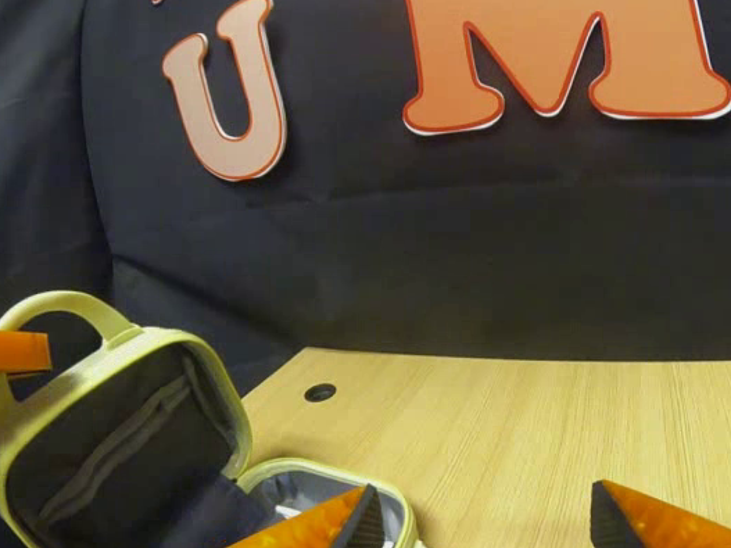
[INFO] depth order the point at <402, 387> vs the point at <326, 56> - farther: point at <402, 387>
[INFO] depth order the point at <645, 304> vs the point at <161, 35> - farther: point at <161, 35>
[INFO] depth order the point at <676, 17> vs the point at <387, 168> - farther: point at <387, 168>
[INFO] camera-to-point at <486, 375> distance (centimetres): 63.5
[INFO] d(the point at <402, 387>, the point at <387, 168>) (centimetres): 36.2
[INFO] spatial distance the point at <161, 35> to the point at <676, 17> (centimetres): 82.2
